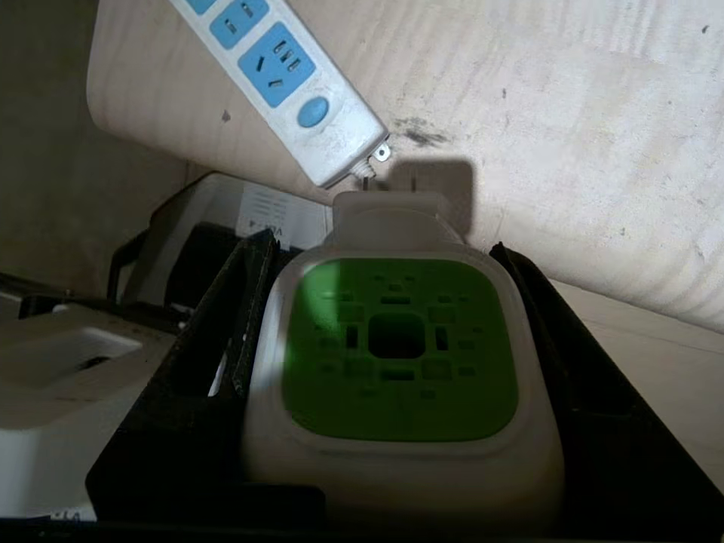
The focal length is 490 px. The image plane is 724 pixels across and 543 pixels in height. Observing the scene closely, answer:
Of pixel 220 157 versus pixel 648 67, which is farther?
pixel 220 157

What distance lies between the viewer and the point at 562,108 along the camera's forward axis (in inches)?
11.13

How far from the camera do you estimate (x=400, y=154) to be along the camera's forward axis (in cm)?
30.5

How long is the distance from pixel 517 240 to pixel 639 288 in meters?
0.073

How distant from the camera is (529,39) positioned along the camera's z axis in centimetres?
28.3

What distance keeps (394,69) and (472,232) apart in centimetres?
11.2

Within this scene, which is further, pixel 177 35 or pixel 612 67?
pixel 177 35

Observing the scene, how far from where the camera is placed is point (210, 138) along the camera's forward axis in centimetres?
33.2

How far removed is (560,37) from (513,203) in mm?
97

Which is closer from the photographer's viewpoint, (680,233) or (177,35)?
(680,233)

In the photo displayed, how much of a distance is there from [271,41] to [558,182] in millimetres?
197

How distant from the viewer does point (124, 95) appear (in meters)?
0.343

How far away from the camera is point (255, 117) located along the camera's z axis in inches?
12.74

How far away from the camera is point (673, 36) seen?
0.268 metres

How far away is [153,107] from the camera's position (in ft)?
1.117

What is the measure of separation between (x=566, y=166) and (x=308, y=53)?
0.562 ft

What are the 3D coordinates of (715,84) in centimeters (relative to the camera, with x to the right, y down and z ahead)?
(19.0, -10.0, 26.6)

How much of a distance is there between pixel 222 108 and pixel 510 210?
0.203 m

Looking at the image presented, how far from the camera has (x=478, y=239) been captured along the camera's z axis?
298 mm

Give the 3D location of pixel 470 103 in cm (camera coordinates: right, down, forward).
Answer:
(6.5, -10.1, 29.4)

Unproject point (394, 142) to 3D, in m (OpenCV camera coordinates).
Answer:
(0.020, -0.081, 0.305)
